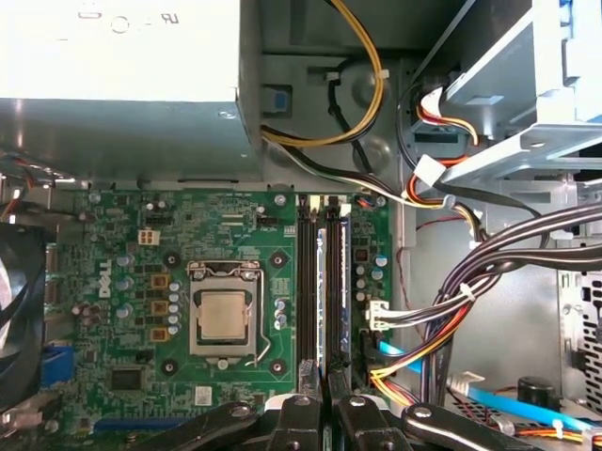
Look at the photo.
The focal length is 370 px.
Query: How much distance separates the camera from the green motherboard at (123, 226) in centimetres? Roughly is fine.
Result: About 26 cm
Query: what depth is the spot at pixel (120, 151) at
Give it in centimetres. Roughly is fine.
Result: About 20 cm
Query: From where this photo was taken, how far away is the processor socket at (224, 315) in centimetres? Roughly is fine.
Result: About 26 cm
Query: Check the photo: how much farther is the spot at pixel (142, 360) than the spot at pixel (552, 266) in centimetres? Roughly is fine.
Result: About 6 cm
Query: The spot at pixel (397, 320) is it farther from camera than the spot at pixel (390, 250)? Reply YES or NO.
Result: NO
Query: Please report the distance between the lens and the spot at pixel (111, 272). Give it in centimetres. Roughly is fine.
Result: About 26 cm
Query: So how far away from us is the spot at pixel (274, 19) in this picture in centimetres? Roughly is fine.
Result: About 24 cm
